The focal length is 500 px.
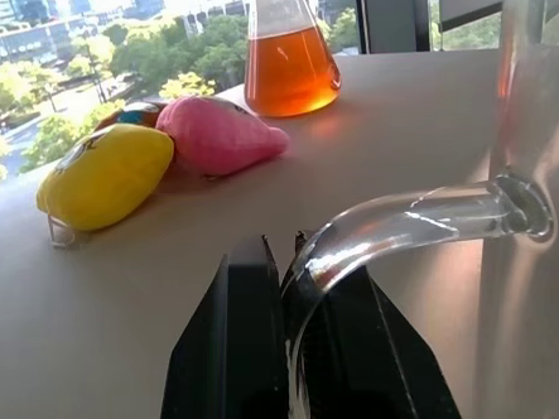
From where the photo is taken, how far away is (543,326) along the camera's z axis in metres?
0.16

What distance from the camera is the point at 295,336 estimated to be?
7.7 centimetres

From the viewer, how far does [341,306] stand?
7.3 cm

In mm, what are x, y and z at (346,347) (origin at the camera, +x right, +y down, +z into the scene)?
(9, 18, 67)

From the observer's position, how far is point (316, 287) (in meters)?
0.08

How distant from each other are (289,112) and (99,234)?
0.717ft

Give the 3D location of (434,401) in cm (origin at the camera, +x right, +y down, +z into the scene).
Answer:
(1.9, 2.4, 6.4)

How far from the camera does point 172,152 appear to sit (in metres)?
0.34

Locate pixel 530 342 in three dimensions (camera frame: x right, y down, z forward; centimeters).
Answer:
(7.5, 4.0, 15.9)

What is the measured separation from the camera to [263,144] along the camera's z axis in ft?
1.20

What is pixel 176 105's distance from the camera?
35.3cm

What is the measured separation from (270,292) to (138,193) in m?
0.27

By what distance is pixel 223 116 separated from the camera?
13.84 inches

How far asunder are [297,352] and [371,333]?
0.01 meters

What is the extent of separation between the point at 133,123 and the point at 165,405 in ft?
1.16

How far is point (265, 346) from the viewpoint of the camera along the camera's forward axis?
65mm

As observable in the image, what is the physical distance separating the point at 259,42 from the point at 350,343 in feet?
1.36

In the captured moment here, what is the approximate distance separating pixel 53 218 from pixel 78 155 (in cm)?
6.3
